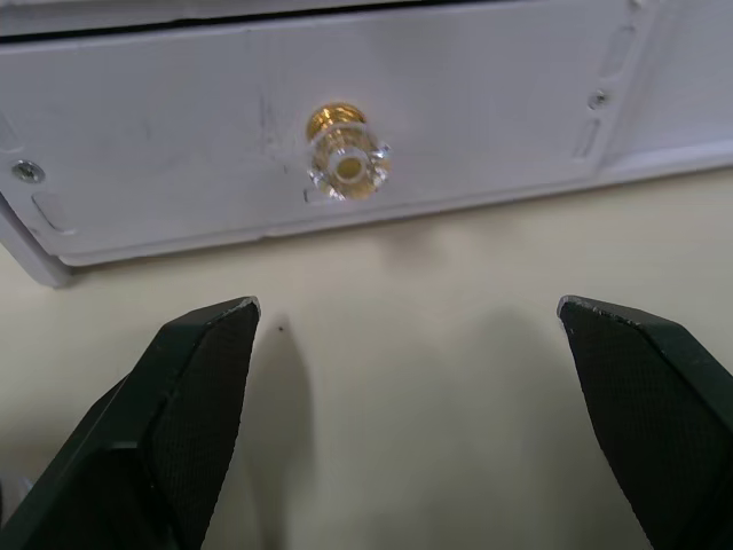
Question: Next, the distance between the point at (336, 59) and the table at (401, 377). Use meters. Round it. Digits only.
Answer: 0.07

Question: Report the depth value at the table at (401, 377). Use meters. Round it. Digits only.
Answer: 0.10

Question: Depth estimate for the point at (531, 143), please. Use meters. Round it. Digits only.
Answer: 0.12

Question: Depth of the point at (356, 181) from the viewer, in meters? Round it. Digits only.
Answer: 0.11

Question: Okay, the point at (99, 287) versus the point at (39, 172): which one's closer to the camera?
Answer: point at (39, 172)

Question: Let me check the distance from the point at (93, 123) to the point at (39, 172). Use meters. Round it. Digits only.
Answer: 0.02

